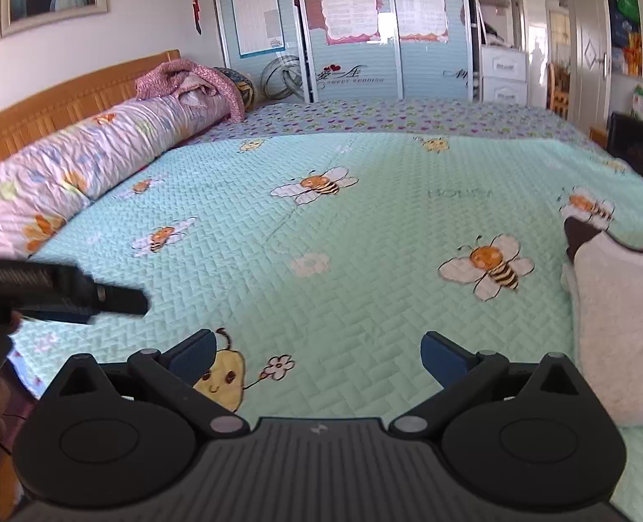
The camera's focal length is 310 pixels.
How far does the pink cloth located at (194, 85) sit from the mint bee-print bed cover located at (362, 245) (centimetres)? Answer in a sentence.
Measured in 3D, the distance from the mint bee-print bed cover located at (362, 245) to the pink cloth located at (194, 85) is 117.7 centimeters.
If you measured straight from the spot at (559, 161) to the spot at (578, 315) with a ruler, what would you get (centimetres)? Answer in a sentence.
Going straight from the spot at (559, 161) to the spot at (578, 315) covers 56.3 centimeters.
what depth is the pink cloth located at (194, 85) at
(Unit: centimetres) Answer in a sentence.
The picture puts the pink cloth located at (194, 85) at a depth of 112.0 centimeters.
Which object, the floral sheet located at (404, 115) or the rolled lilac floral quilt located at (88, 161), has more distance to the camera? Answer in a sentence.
Between the rolled lilac floral quilt located at (88, 161) and the floral sheet located at (404, 115), the one that lies farther from the camera is the floral sheet.
